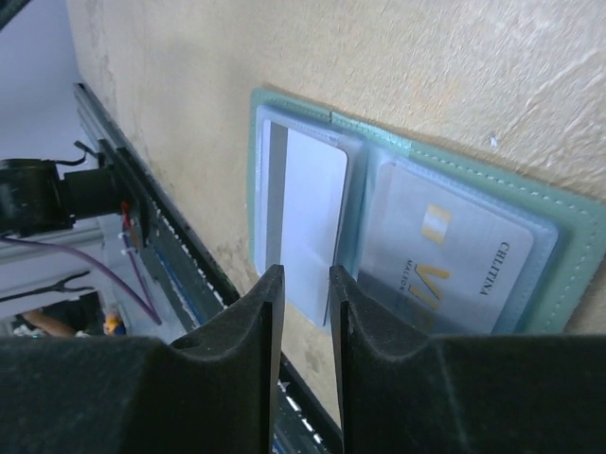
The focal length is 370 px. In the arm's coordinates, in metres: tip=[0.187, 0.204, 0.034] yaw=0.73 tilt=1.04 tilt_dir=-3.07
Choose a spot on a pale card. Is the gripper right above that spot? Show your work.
Pale card: pixel (444, 255)
Spot straight below the gripper: (350, 257)
Error right in the picture ≈ 0.049 m
Error up in the picture ≈ 0.018 m
Picture right, in the arm's axes = (cos(yaw), sin(yaw)) = (cos(0.73), sin(0.73)) = (0.745, 0.667)
Picture up, in the arm's axes = (-sin(yaw), cos(yaw)) = (-0.667, 0.745)
Move = error right × picture right + error up × picture up = 0.049 × (0.745, 0.667) + 0.018 × (-0.667, 0.745) = (0.024, 0.046) m
Target = tip + move = (0.187, 0.204) + (0.024, 0.046) = (0.211, 0.250) m
Length of the move = √(0.024² + 0.046²) = 0.052 m
Lined up (within 0.02 m)? 0.052 ≥ 0.02, so no
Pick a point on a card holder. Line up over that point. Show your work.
Card holder: pixel (578, 255)
Spot straight below the gripper: (350, 257)
Error right in the picture ≈ 0.082 m
Error up in the picture ≈ 0.029 m
Picture right, in the arm's axes = (cos(yaw), sin(yaw)) = (cos(0.73), sin(0.73)) = (0.745, 0.667)
Picture up, in the arm's axes = (-sin(yaw), cos(yaw)) = (-0.667, 0.745)
Move = error right × picture right + error up × picture up = 0.082 × (0.745, 0.667) + 0.029 × (-0.667, 0.745) = (0.042, 0.076) m
Target = tip + move = (0.187, 0.204) + (0.042, 0.076) = (0.229, 0.280) m
Length of the move = √(0.042² + 0.076²) = 0.087 m
Lined up already (within 0.02 m)? 0.087 ≥ 0.02, so no
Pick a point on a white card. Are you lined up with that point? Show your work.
White card: pixel (309, 221)
Spot straight below the gripper: (350, 257)
Error right in the picture ≈ -0.014 m
Error up in the picture ≈ 0.015 m
Picture right, in the arm's axes = (cos(yaw), sin(yaw)) = (cos(0.73), sin(0.73)) = (0.745, 0.667)
Picture up, in the arm's axes = (-sin(yaw), cos(yaw)) = (-0.667, 0.745)
Move = error right × picture right + error up × picture up = -0.014 × (0.745, 0.667) + 0.015 × (-0.667, 0.745) = (-0.020, 0.002) m
Target = tip + move = (0.187, 0.204) + (-0.020, 0.002) = (0.167, 0.206) m
Length of the move = √((-0.020)² + 0.002²) = 0.02010 m
Lined up (within 0.02 m)? 0.02010 ≥ 0.02, so no
